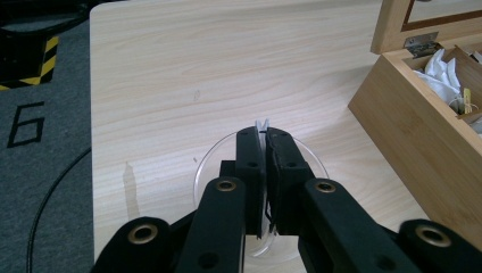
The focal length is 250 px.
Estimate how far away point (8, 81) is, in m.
1.110
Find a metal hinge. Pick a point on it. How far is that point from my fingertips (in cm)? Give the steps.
Where the fingertips would meet: pixel (262, 153), depth ~ 11.4 cm
Metal hinge: pixel (422, 46), depth ~ 23.3 cm
Forward = object depth - fingertip depth = 23.3 - 11.4 = 11.9 cm
Right of the fingertips ~ 16.3 cm
Down from the fingertips ~ -9.4 cm
Total distance = sqrt(forward**2 + right**2 + down**2) = sqrt(11.9**2 + 16.3**2 + (-9.4)**2) = 22.3 cm
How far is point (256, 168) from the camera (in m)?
0.081
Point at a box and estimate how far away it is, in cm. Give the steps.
Location: (429, 145)
Edge pixels: (362, 124), (466, 124)
Size in the image = 466 - 362 = 104 px
Physical size ~ 9.1 cm
Distance from the camera = focal length * physical size / size in the image = 250 * 9.1 / 104 = 21.9 cm
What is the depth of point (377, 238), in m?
0.053
